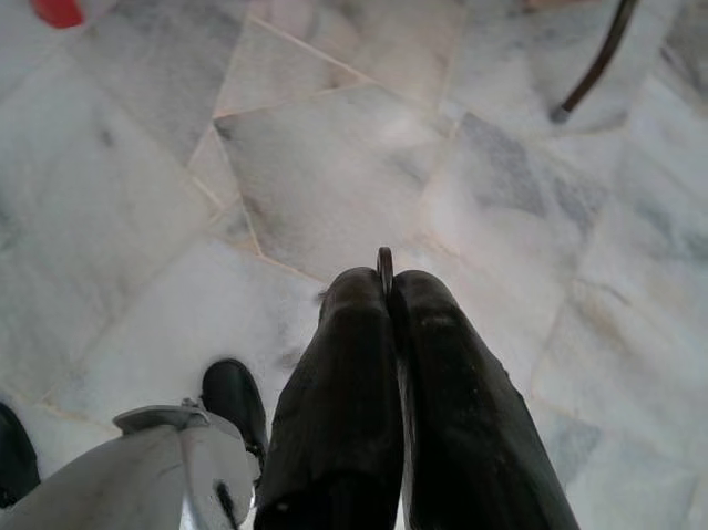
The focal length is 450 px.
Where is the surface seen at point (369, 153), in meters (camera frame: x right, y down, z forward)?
(0.023, -0.168, 0.673)

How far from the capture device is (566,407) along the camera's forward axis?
69.4 cm

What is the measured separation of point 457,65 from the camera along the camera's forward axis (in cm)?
70.7

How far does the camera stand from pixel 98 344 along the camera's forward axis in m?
0.60

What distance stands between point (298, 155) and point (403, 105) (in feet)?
0.60

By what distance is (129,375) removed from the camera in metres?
0.60

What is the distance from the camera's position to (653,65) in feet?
2.57

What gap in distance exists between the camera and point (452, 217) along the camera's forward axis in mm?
684

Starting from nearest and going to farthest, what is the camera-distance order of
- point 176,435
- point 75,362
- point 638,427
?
point 176,435 < point 75,362 < point 638,427

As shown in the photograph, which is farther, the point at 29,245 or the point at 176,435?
the point at 29,245

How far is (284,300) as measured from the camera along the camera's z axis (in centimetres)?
63.8

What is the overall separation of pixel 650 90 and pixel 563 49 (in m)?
0.18

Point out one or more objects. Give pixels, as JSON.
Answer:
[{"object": "thin metal ring", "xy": [386, 268]}]

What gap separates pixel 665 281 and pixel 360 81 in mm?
594

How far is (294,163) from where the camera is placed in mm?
655

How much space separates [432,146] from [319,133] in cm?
17.4

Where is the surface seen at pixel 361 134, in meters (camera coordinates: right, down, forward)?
(0.011, -0.197, 0.673)

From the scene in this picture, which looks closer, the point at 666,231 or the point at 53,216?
the point at 53,216
